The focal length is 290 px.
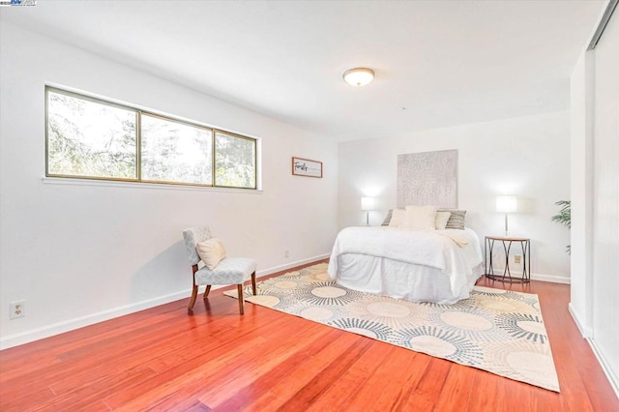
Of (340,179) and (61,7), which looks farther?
(340,179)

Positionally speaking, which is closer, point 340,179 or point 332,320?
point 332,320

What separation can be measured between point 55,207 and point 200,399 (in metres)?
2.01

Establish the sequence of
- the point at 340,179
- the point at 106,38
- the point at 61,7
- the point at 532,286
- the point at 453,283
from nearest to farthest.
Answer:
the point at 61,7, the point at 106,38, the point at 453,283, the point at 532,286, the point at 340,179

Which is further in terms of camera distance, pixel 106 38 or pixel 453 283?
pixel 453 283

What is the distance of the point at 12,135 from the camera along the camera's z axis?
218 cm

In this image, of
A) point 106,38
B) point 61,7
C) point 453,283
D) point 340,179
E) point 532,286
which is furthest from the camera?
point 340,179

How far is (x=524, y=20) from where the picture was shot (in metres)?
2.04

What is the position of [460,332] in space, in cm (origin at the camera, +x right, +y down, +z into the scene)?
(126, 105, 239)

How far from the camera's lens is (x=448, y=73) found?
2865 millimetres

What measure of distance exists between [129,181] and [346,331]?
2.54 metres

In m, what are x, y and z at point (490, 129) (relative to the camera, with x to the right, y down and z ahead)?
(2.83, -1.20, 4.48)

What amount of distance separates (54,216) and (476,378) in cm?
335

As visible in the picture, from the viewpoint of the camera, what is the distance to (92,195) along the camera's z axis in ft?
8.54

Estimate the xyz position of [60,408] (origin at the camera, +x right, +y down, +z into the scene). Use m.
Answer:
(-1.33, 1.08, 1.54)

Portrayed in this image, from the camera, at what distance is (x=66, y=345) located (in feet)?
7.24

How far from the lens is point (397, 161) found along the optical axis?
17.5 feet

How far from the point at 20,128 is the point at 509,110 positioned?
5320 mm

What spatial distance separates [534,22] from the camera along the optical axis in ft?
6.76

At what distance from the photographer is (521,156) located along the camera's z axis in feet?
14.0

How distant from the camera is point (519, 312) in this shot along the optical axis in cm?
281

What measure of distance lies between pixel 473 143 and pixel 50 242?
5.44 metres

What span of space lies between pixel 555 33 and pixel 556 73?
88 centimetres
